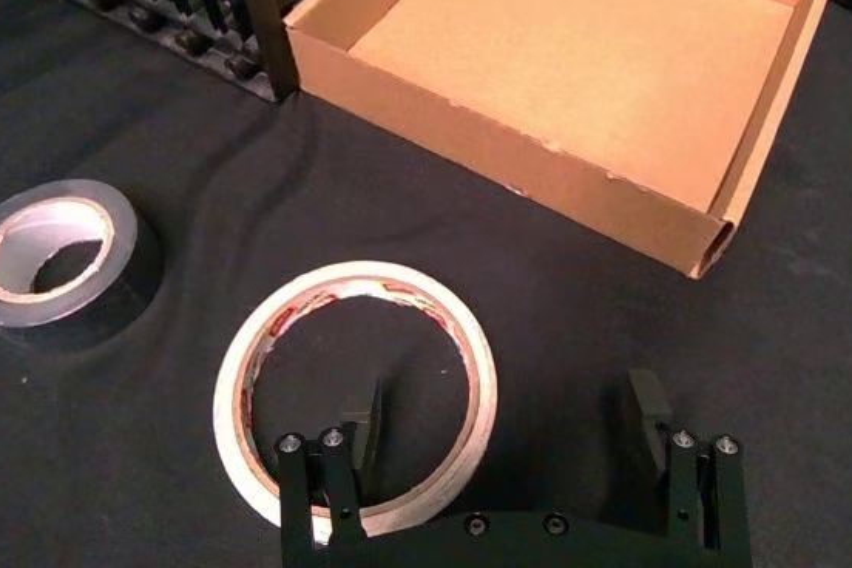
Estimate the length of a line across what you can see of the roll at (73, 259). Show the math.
Actual size ≈ 6.1 cm
Endpoints: (73, 179), (73, 349)
Apparent size = 349 − 179 = 170 px
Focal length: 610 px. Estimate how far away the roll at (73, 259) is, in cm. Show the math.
Depth = focal length × actual size ÷ apparent size = 610 × 6.1 ÷ 170 = 21.9 cm
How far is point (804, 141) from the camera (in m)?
0.280
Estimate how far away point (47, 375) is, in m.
0.208
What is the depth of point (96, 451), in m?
0.194
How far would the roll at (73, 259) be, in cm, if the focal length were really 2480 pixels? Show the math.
Depth = focal length × actual size ÷ apparent size = 2480 × 6.1 ÷ 170 = 89.0 cm
